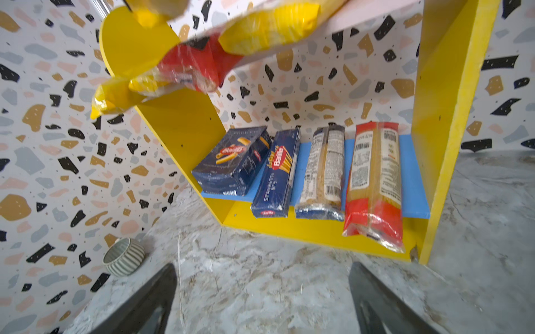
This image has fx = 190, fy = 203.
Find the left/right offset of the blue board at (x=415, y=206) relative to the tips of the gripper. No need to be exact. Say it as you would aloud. Right: twenty-four centimetres.
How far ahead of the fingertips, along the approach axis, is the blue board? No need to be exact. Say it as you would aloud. Seventeen centimetres.
